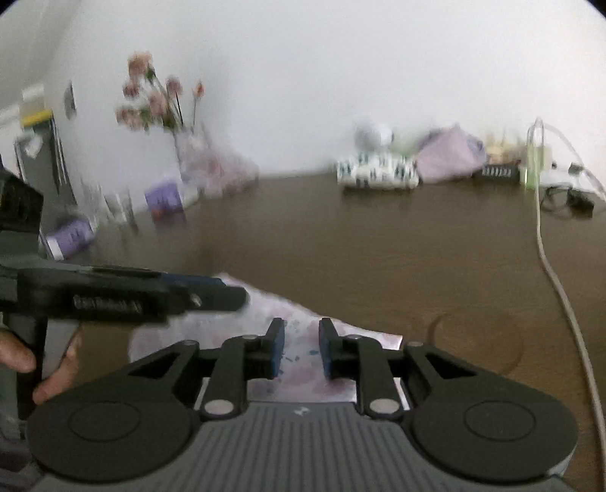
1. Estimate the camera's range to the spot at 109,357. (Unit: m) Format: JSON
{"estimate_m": 0.230}
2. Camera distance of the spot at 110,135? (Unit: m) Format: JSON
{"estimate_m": 1.322}
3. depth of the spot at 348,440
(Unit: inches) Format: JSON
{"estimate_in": 1.7}
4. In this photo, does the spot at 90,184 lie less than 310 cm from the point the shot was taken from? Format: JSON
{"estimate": true}
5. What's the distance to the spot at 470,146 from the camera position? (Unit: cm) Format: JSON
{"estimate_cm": 49.2}
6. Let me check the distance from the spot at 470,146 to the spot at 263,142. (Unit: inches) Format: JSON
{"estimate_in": 24.7}
